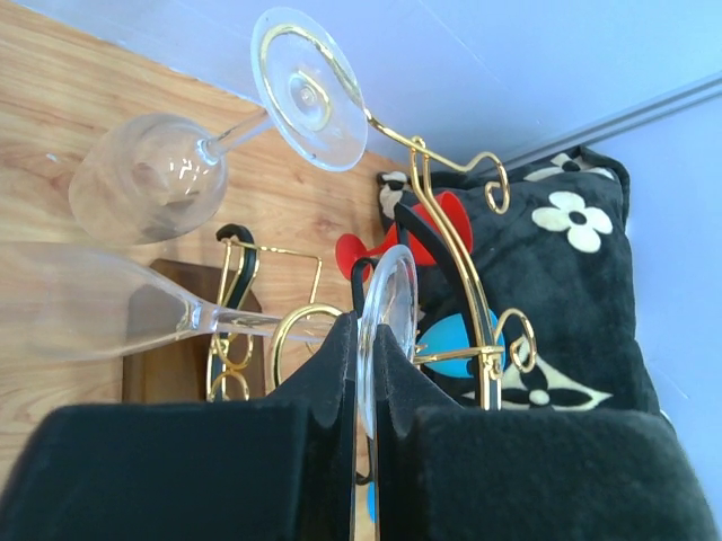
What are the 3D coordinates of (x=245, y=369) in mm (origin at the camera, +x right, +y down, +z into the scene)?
(-119, 92, 426)

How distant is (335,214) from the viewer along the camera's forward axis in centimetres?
62.6

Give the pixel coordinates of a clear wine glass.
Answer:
(102, 302)

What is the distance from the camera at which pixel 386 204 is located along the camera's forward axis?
27.56 inches

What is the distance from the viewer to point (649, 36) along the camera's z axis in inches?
21.56

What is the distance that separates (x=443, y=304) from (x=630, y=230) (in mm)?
378

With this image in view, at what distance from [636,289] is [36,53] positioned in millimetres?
846

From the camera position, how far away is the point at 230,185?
49.0 centimetres

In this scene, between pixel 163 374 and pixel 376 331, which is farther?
pixel 163 374

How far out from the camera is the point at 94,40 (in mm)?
402

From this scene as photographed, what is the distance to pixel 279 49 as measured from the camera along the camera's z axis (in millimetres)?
174

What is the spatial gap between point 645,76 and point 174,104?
64.8 centimetres

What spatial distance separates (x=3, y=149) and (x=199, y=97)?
207 mm

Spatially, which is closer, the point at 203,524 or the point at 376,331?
the point at 203,524

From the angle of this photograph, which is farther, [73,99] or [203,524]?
[73,99]

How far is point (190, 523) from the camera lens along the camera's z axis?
2.9 centimetres

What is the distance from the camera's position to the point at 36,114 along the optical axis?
35.0cm

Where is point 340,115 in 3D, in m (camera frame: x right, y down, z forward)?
(-0.012, -0.071, 0.196)
